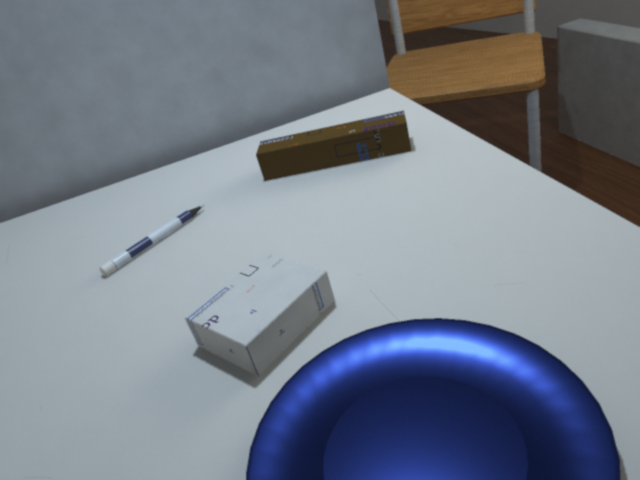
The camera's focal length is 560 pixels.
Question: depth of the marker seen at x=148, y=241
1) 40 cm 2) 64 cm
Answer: 2

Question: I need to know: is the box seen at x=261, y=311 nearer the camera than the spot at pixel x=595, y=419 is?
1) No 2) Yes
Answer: 1

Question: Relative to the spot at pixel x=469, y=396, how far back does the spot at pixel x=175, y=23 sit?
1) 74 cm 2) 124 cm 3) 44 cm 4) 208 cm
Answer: 3

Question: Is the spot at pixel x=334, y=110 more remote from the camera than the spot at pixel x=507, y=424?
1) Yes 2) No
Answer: 1

